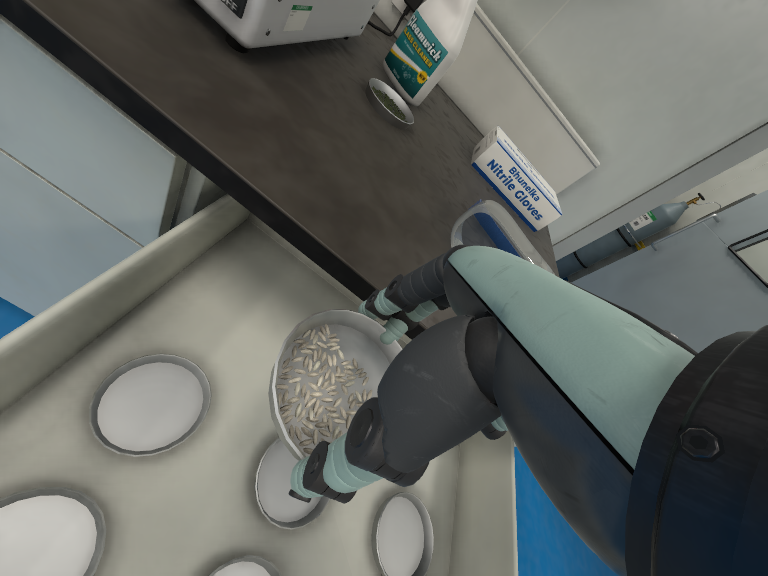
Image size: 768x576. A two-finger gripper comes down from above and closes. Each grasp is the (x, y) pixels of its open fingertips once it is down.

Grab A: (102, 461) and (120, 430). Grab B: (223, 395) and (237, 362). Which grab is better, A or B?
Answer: A

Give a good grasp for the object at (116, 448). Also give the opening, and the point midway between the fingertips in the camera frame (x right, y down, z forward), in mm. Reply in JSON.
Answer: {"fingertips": [[128, 474], [133, 430]], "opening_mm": 34, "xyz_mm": [-217, 141, 260]}

